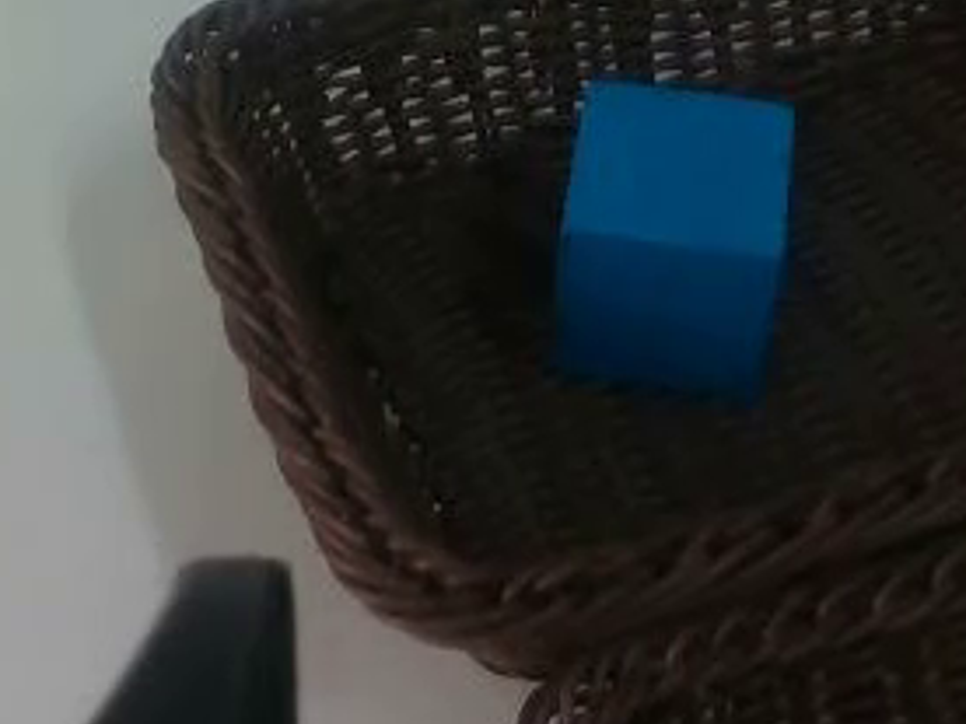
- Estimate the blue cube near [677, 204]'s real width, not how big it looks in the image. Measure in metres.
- 0.047 m
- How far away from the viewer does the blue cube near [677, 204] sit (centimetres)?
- 47.7 cm
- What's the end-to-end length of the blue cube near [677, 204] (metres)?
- 0.069 m
